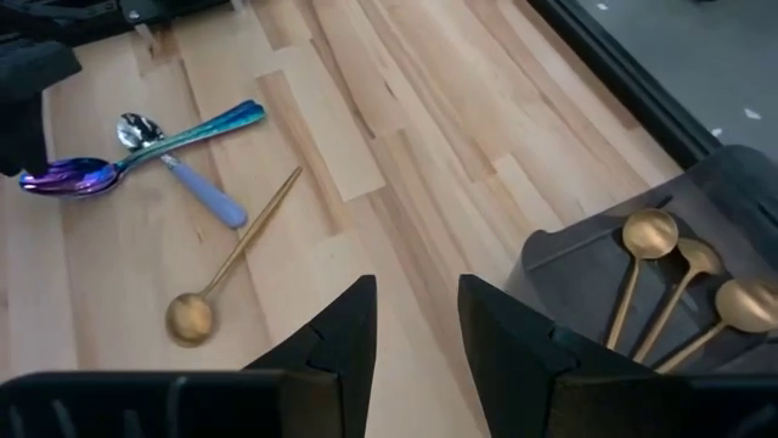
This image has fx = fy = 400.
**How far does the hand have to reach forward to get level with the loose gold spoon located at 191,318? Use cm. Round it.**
About 15 cm.

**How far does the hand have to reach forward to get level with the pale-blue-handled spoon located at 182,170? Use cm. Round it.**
About 25 cm.

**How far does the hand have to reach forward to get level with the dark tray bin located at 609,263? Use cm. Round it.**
About 19 cm.

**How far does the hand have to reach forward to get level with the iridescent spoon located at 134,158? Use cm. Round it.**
About 26 cm.

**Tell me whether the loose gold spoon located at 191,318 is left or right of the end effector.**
Left.

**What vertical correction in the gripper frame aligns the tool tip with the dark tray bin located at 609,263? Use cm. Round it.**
Down by 9 cm.

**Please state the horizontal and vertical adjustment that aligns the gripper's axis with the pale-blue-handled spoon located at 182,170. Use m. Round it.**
Left by 0.20 m and down by 0.03 m.

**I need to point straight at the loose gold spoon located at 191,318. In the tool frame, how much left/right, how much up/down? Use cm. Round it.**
Left by 16 cm and down by 12 cm.

